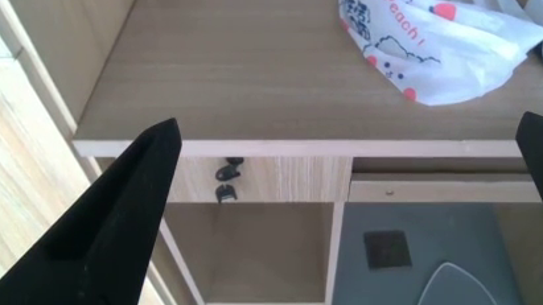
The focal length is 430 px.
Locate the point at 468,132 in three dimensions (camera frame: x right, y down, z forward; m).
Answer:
(0.213, -0.021, 0.452)

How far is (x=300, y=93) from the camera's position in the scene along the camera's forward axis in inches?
19.75

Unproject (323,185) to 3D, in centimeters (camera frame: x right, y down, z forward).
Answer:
(6.5, 4.1, 53.3)

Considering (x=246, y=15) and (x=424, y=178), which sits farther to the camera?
(x=246, y=15)

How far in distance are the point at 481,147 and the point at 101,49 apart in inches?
17.76

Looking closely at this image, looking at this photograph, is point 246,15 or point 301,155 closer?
point 301,155

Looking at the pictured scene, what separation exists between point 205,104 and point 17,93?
178 mm

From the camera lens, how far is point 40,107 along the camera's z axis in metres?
0.438

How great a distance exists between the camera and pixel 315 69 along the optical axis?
20.69 inches

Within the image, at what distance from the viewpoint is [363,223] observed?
1094 millimetres

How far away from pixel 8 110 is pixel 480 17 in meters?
0.486

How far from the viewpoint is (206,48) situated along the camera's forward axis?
558mm

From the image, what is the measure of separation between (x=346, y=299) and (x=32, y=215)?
67.7 centimetres

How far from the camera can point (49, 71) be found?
1.414 ft

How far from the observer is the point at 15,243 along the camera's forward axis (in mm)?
644

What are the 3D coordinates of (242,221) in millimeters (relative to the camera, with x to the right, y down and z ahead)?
(-63, 158, 1002)

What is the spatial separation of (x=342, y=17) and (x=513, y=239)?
75.6 centimetres

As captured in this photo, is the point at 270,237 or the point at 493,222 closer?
the point at 270,237

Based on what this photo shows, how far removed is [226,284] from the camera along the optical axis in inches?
36.11

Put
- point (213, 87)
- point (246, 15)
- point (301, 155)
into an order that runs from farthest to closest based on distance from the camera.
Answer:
point (246, 15)
point (213, 87)
point (301, 155)

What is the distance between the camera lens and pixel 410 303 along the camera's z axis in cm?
97.4

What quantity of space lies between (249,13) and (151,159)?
20.76 inches

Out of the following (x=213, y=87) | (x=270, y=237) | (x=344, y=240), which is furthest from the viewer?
(x=344, y=240)
